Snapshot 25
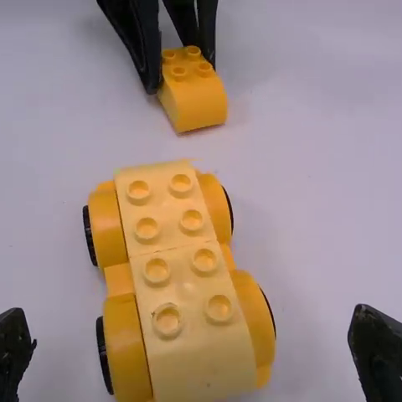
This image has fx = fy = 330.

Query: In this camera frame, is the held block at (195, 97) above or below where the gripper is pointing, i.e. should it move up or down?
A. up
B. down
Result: A
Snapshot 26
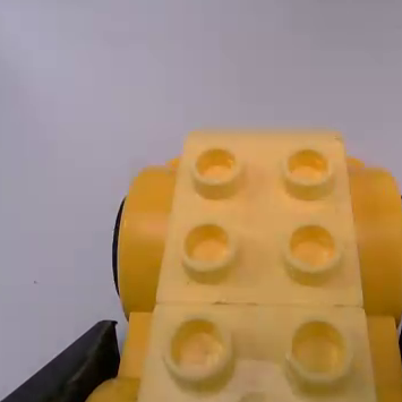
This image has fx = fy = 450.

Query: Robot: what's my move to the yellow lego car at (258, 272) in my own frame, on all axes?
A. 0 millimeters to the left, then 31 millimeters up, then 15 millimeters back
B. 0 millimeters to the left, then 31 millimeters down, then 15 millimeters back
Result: A
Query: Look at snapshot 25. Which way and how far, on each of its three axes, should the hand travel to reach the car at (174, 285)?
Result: 5 millimeters to the left, then 3 millimeters up, then 14 millimeters forward
